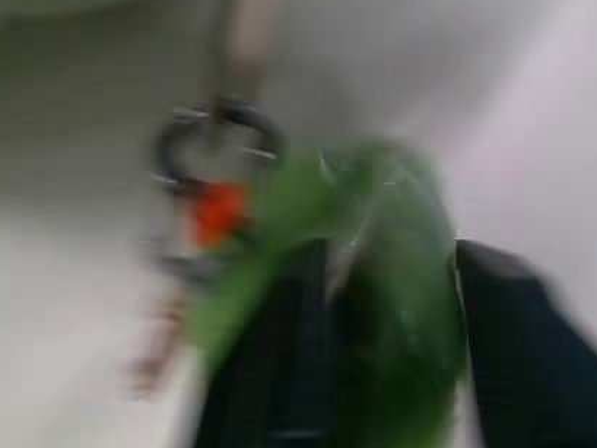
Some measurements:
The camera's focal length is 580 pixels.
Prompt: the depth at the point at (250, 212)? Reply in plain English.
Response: It's roughly 103 mm from the lens.

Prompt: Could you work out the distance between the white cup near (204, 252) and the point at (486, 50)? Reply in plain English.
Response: No white cup in view, so I can't say.

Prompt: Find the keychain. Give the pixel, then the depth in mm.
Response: (218, 215), 101 mm

